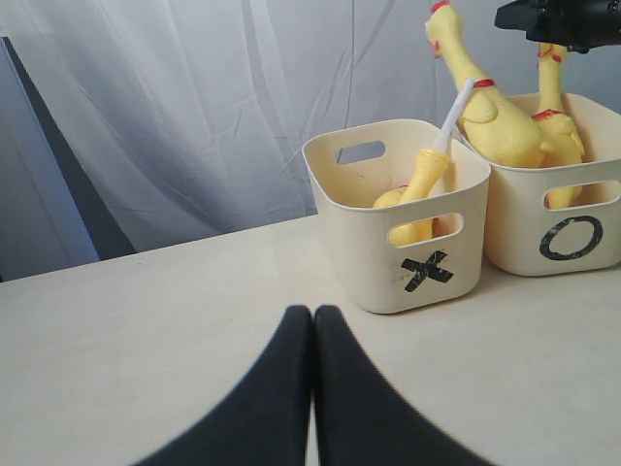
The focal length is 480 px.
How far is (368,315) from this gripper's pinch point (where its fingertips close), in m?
0.443

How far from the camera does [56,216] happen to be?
1.028m

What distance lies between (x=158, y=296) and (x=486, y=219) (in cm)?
43.6

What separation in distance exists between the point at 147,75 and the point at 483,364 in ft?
2.285

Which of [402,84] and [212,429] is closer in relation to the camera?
[212,429]

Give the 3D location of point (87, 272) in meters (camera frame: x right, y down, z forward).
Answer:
(-0.338, 0.093, 0.735)

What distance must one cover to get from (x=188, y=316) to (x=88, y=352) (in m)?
0.119

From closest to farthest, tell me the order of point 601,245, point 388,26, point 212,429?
point 212,429
point 601,245
point 388,26

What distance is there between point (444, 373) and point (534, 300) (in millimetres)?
149

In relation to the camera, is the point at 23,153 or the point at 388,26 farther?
the point at 23,153

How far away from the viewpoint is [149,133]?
0.899 m

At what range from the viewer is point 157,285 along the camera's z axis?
66.9cm

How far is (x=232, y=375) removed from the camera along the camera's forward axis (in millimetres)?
500

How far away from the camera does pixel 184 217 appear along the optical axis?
1.007 m

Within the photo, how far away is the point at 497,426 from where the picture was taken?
40.4 centimetres

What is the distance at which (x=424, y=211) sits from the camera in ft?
1.537

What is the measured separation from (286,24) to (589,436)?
67.6 centimetres

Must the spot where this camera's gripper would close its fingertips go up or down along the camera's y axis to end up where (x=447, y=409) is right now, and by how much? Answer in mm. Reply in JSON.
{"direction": "down", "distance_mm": 143}

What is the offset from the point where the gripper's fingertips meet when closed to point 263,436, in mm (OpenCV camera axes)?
(-8, -2, -55)

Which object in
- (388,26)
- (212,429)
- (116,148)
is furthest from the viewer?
(116,148)

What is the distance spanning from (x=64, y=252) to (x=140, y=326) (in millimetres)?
585

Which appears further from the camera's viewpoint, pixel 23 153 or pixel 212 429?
pixel 23 153

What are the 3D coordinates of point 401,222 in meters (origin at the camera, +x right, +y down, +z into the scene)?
(0.091, 0.011, 0.471)

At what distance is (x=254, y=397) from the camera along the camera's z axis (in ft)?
0.250

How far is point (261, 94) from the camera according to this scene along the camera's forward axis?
836mm

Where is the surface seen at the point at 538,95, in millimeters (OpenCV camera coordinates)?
(344, -174, 726)

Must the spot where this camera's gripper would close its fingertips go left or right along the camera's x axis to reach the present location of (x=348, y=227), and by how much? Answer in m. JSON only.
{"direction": "right", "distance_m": 0.039}
